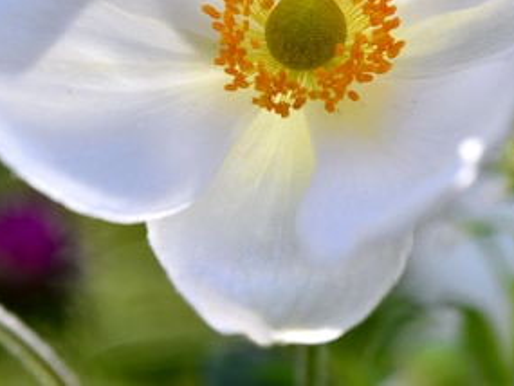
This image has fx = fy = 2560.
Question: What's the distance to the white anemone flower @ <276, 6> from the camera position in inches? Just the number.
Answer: 11.2

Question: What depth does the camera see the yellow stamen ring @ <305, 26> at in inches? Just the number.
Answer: 11.1

